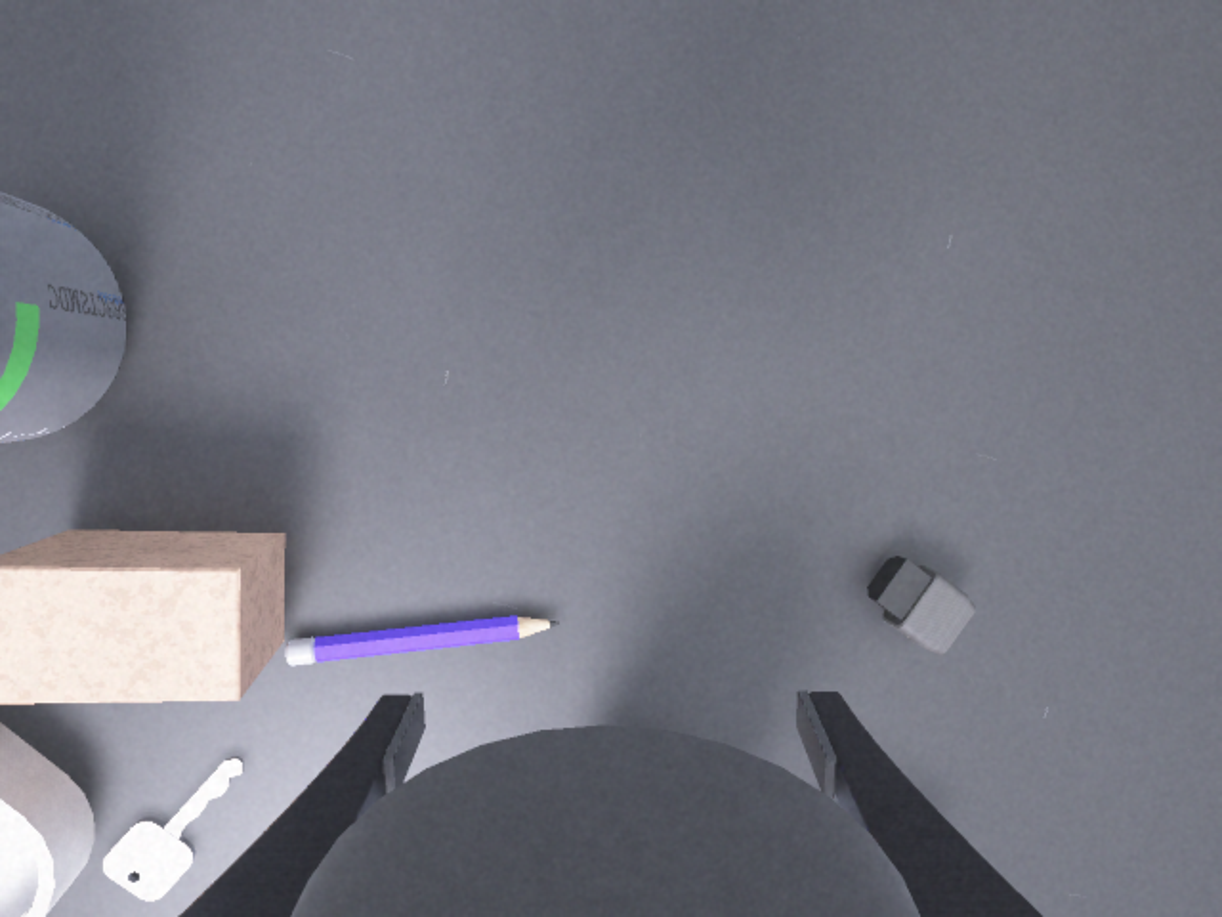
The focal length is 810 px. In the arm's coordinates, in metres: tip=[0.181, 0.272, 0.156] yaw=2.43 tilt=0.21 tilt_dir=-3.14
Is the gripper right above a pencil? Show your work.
Pencil: pixel (411, 639)
Going straight down, the gripper lands at: (558, 574)
Error right in the picture: about -0.051 m
Error up in the picture: about -0.018 m
Picture right, in the arm's axes = (cos(yaw), sin(yaw)) = (cos(2.43), sin(2.43)) = (-0.757, 0.653)
Picture up, in the arm's axes = (-sin(yaw), cos(yaw)) = (-0.653, -0.757)
Move = error right * picture right + error up * picture up = -0.051 * (-0.757, 0.653) + (-0.018) * (-0.653, -0.757) = (0.050, -0.020) m
Goal = tip + move = (0.181, 0.272) + (0.050, -0.020) = (0.231, 0.252) m
Length of the move = sqrt(0.050^2 + (-0.020)^2) = 0.054 m
Lined up (within 0.02 m)? 0.054 >= 0.02, so no
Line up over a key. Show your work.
Key: pixel (163, 841)
Going straight down, the gripper lands at: (558, 574)
Error right in the picture: about -0.134 m
Error up in the picture: about -0.084 m
Picture right, in the arm's axes = (cos(yaw), sin(yaw)) = (cos(2.43), sin(2.43)) = (-0.757, 0.653)
Picture up, in the arm's axes = (-sin(yaw), cos(yaw)) = (-0.653, -0.757)
Move = error right * picture right + error up * picture up = -0.134 * (-0.757, 0.653) + (-0.084) * (-0.653, -0.757) = (0.156, -0.024) m
Goal = tip + move = (0.181, 0.272) + (0.156, -0.024) = (0.337, 0.248) m
Length of the move = sqrt(0.156^2 + (-0.024)^2) = 0.158 m
Already lined up (within 0.02 m)? 0.158 >= 0.02, so no
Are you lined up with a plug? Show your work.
Plug: pixel (921, 604)
Going straight down, the gripper lands at: (558, 574)
Error right in the picture: about 0.129 m
Error up in the picture: about -0.013 m
Picture right, in the arm's axes = (cos(yaw), sin(yaw)) = (cos(2.43), sin(2.43)) = (-0.757, 0.653)
Picture up, in the arm's axes = (-sin(yaw), cos(yaw)) = (-0.653, -0.757)
Move = error right * picture right + error up * picture up = 0.129 * (-0.757, 0.653) + (-0.013) * (-0.653, -0.757) = (-0.089, 0.094) m
Goal = tip + move = (0.181, 0.272) + (-0.089, 0.094) = (0.092, 0.366) m
Length of the move = sqrt((-0.089)^2 + 0.094^2) = 0.129 m
Lined up (within 0.02 m)? 0.129 >= 0.02, so no
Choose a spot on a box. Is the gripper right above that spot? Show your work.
Box: pixel (140, 616)
Going straight down, the gripper lands at: (558, 574)
Error right in the picture: about -0.117 m
Error up in the picture: about 0.006 m (measured in the arm's xy plane; from this camera angle, the point appears below the landing spot)
Picture right, in the arm's axes = (cos(yaw), sin(yaw)) = (cos(2.43), sin(2.43)) = (-0.757, 0.653)
Picture up, in the arm's axes = (-sin(yaw), cos(yaw)) = (-0.653, -0.757)
Move = error right * picture right + error up * picture up = -0.117 * (-0.757, 0.653) + 0.006 * (-0.653, -0.757) = (0.085, -0.081) m
Goal = tip + move = (0.181, 0.272) + (0.085, -0.081) = (0.266, 0.191) m
Length of the move = sqrt(0.085^2 + (-0.081)^2) = 0.117 m
Lined up (within 0.02 m)? 0.117 >= 0.02, so no
